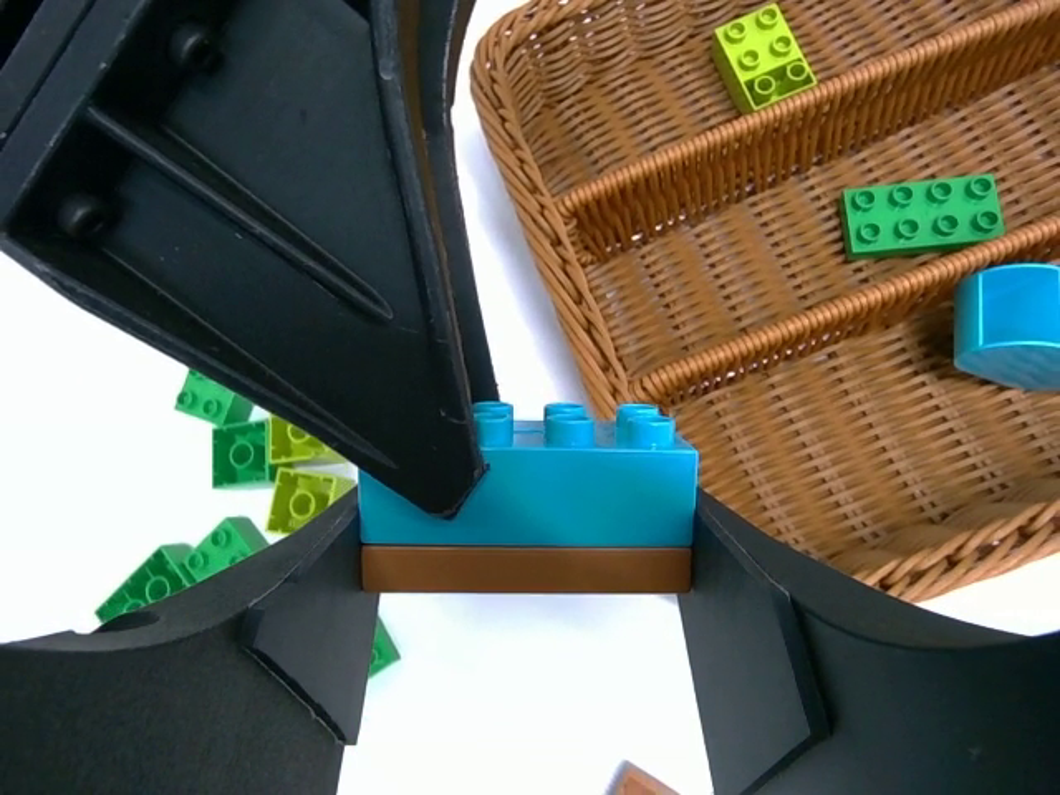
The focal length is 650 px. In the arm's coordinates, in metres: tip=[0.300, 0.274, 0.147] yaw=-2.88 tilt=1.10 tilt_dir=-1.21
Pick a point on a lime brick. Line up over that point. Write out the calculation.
Lime brick: at (764, 67)
Spot straight below the gripper: (529, 500)
Gap right in the image ≈ 0.087 m
Gap up in the image ≈ 0.213 m
Image right, in the arm's axes = (cos(yaw), sin(yaw)) = (cos(-2.88), sin(-2.88)) = (-0.966, -0.259)
Image up, in the arm's axes = (-sin(yaw), cos(yaw)) = (0.259, -0.966)
Move = gap right · image right + gap up · image up = 0.087 · (-0.966, -0.259) + 0.213 · (0.259, -0.966) = (-0.029, -0.228) m
Goal = tip + move = (0.300, 0.274) + (-0.029, -0.228) = (0.271, 0.046) m
Distance to move = √((-0.029)² + (-0.228)²) = 0.230 m
Lined up before moving (within 0.02 m)? 0.230 ≥ 0.02, so no
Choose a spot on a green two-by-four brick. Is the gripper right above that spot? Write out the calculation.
Green two-by-four brick: at (933, 214)
Spot straight below the gripper: (529, 500)
Gap right in the image ≈ 0.153 m
Gap up in the image ≈ 0.135 m
Image right, in the arm's axes = (cos(yaw), sin(yaw)) = (cos(-2.88), sin(-2.88)) = (-0.966, -0.259)
Image up, in the arm's axes = (-sin(yaw), cos(yaw)) = (0.259, -0.966)
Move = gap right · image right + gap up · image up = 0.153 · (-0.966, -0.259) + 0.135 · (0.259, -0.966) = (-0.113, -0.170) m
Goal = tip + move = (0.300, 0.274) + (-0.113, -0.170) = (0.187, 0.104) m
Distance to move = √((-0.113)² + (-0.170)²) = 0.204 m
Lined up (within 0.02 m)? 0.204 ≥ 0.02, so no
